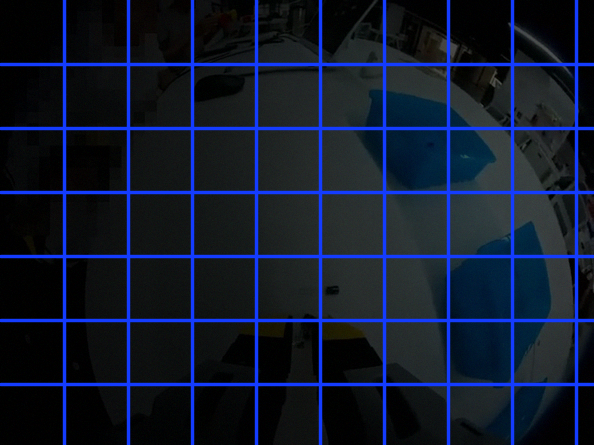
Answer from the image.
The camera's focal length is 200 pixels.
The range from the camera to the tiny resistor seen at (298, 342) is 11.3 cm.
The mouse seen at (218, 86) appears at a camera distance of 24.2 cm.
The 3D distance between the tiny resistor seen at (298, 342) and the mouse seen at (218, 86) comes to 35.7 cm.
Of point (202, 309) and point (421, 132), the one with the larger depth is point (421, 132).
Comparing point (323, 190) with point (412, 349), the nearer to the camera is point (412, 349).
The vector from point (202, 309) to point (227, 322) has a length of 2.1 cm.
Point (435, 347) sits 10.7 cm from the camera.
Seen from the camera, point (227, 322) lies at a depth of 11.7 cm.
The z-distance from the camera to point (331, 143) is 20.2 cm.
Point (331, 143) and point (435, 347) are 22.5 cm apart.
